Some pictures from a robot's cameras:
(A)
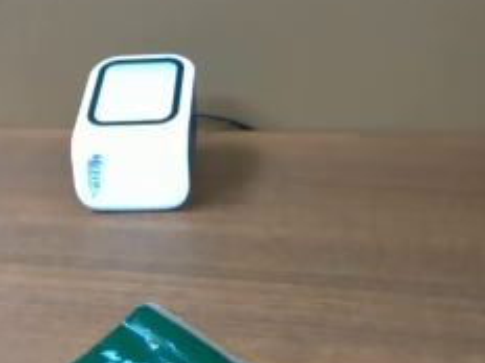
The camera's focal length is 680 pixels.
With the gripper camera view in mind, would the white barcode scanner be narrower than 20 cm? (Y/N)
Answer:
Y
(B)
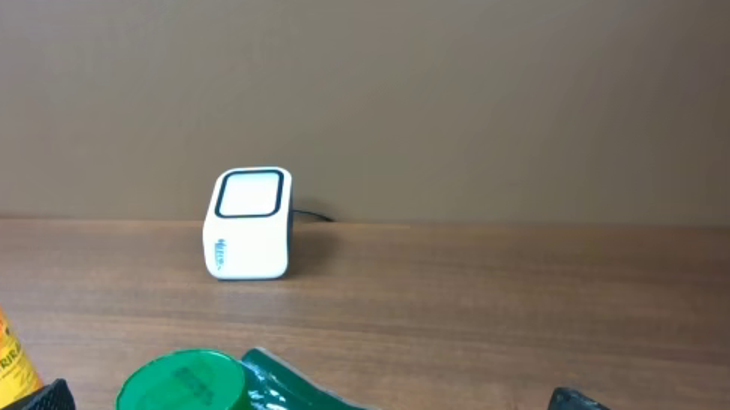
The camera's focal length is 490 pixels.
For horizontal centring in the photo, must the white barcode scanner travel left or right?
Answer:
right
